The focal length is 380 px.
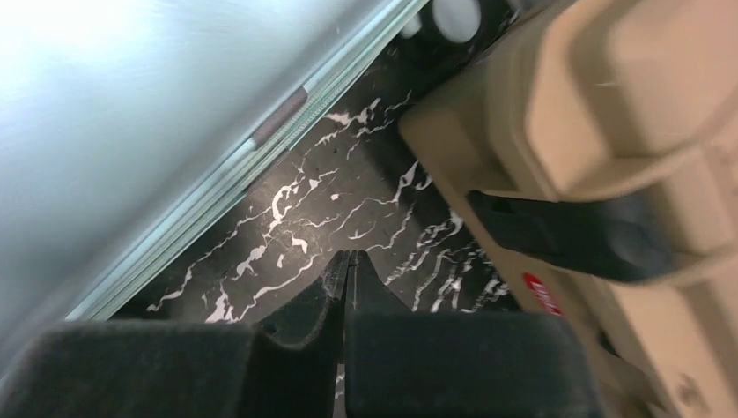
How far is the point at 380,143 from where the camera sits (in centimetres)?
33.1

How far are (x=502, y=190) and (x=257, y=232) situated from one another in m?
0.19

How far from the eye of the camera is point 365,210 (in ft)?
1.08

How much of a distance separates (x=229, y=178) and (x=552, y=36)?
0.485 feet

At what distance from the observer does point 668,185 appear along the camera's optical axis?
15.3 centimetres

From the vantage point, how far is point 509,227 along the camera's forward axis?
8.94 inches

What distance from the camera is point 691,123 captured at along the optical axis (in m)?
0.15

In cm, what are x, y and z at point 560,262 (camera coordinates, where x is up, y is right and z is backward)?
(-3.0, 10.6, -21.0)

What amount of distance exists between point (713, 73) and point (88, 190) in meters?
0.31

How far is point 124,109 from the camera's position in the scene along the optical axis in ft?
0.76

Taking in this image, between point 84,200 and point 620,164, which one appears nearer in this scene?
point 620,164

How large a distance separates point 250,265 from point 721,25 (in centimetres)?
29.7

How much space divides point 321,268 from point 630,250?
0.723 ft

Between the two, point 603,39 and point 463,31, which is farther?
point 463,31

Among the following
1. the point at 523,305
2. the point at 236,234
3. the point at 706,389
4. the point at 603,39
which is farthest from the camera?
the point at 523,305

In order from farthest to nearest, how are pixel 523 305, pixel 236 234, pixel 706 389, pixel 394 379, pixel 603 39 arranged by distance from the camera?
1. pixel 523 305
2. pixel 236 234
3. pixel 706 389
4. pixel 603 39
5. pixel 394 379

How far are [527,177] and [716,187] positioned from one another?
0.236 feet

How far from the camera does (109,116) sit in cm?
22.8

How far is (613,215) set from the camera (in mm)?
163

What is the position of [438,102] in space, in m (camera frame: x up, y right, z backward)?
(0.075, 0.049, -0.272)

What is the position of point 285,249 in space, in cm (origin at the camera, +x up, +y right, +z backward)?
(-3.2, -6.7, -30.8)

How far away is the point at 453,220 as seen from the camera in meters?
0.36

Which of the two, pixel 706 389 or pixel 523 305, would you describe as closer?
pixel 706 389
